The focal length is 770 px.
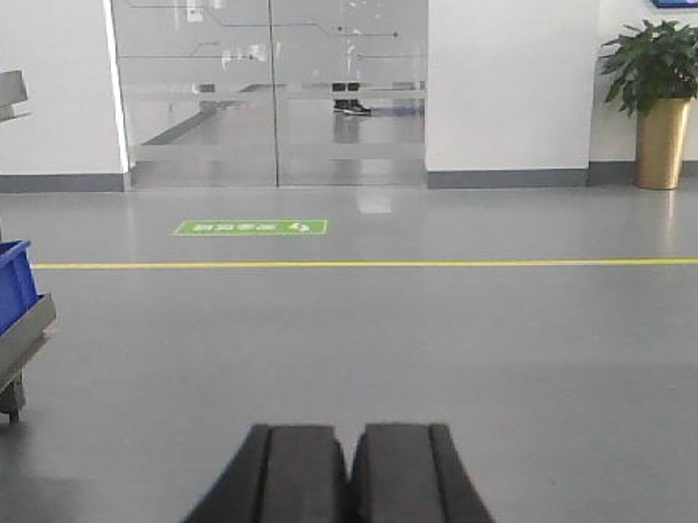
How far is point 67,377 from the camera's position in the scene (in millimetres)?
2240

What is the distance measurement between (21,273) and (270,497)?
6.049ft

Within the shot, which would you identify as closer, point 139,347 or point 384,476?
point 384,476

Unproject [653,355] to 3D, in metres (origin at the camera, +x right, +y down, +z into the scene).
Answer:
(0.893, 0.275, 2.316)

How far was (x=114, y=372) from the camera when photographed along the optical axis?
227.0cm

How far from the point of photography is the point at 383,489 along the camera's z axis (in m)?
0.10

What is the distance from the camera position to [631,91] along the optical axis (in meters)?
4.26

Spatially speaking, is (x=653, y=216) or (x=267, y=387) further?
(x=653, y=216)

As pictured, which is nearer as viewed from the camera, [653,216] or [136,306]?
[136,306]

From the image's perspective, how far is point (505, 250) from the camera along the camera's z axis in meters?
3.32

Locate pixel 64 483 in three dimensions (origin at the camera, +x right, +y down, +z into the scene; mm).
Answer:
(-638, 498, 1745)

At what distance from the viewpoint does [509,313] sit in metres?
2.65

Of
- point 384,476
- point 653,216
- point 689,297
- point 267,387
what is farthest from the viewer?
point 653,216

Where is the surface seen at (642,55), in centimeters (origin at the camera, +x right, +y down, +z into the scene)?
(155.5, -109.5, 416.9)

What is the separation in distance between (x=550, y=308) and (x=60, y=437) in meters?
1.61

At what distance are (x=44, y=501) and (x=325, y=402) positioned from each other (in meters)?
0.73

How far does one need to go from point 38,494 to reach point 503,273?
1895mm

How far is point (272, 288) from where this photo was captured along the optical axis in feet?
9.58

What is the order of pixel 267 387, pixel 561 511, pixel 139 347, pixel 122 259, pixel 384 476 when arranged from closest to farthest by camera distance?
pixel 384 476 → pixel 561 511 → pixel 267 387 → pixel 139 347 → pixel 122 259

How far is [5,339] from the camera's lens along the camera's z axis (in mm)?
1634

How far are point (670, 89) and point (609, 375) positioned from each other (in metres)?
2.52

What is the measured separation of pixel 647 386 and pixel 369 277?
1179mm

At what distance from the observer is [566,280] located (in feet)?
9.69
